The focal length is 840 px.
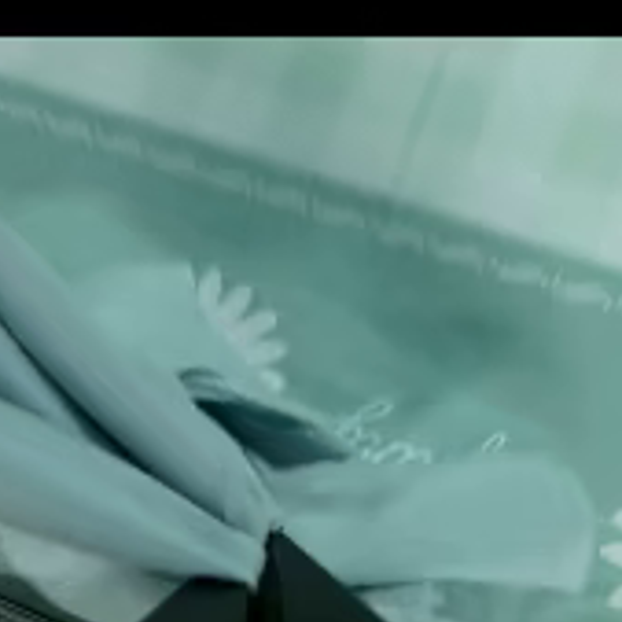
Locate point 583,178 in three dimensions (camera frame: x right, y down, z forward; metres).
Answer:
(0.149, -0.072, 0.486)

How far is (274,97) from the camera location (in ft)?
1.680

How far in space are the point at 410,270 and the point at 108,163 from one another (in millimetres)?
197

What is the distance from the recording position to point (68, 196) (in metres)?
0.529

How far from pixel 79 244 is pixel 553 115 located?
286 mm

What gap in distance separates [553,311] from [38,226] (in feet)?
1.030

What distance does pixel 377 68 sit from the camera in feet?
1.656

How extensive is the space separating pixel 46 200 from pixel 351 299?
20.2 centimetres

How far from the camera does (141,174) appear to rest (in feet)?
1.716

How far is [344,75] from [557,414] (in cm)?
23.0

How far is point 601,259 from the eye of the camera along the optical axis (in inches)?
19.00

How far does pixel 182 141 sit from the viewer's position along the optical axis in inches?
20.43

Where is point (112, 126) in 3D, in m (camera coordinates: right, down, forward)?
(-0.122, -0.113, 0.525)

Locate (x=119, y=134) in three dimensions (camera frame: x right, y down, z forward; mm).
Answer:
(-118, -108, 524)

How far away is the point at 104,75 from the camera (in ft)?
1.720

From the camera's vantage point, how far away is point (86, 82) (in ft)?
1.726

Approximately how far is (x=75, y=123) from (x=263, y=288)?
157mm

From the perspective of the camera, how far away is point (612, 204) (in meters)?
0.483
